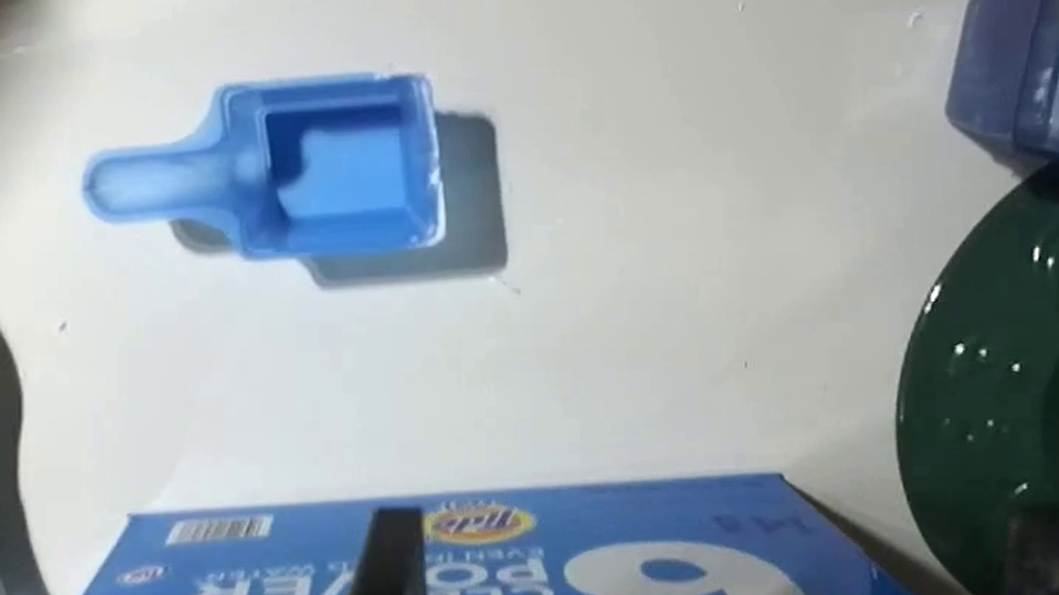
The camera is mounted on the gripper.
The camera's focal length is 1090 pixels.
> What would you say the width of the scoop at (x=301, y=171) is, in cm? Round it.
roughly 6 centimetres
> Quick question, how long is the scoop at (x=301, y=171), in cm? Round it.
roughly 13 centimetres
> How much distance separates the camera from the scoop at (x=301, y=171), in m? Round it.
roughly 0.42 metres
